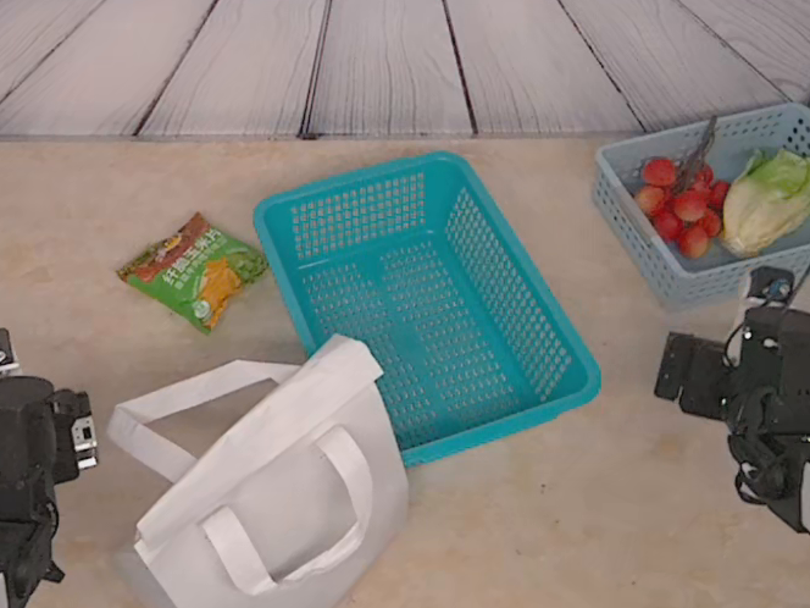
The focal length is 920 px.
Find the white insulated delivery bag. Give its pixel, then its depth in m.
(306, 479), 0.713 m
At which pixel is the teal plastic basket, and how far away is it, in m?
(409, 265), 1.110 m
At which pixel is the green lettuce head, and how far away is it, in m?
(778, 192), 1.087 m
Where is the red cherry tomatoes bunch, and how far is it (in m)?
(686, 206), 1.094 m
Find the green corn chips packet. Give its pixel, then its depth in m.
(199, 272), 1.047 m
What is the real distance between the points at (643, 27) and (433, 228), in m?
0.36
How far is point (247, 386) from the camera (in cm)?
76.2
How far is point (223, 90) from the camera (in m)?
1.22
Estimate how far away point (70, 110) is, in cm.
124.3
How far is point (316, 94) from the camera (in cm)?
122.1
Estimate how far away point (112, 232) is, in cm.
113.5
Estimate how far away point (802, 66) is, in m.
1.19
